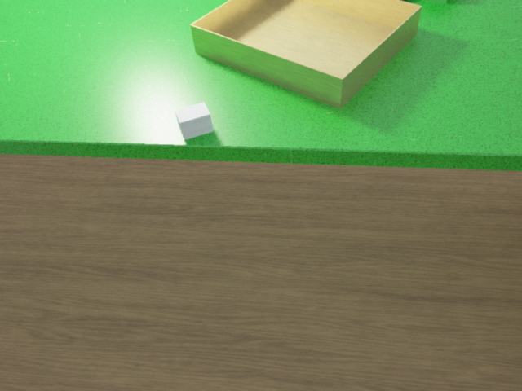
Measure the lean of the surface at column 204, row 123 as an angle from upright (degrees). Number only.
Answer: 0
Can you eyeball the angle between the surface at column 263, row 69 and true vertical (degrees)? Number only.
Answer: 0
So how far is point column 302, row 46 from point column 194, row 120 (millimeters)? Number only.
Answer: 271
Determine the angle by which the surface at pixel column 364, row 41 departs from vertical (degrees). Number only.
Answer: 90
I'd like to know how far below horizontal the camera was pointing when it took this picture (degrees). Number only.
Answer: 48
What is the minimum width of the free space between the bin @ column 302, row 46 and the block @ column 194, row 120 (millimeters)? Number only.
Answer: 124
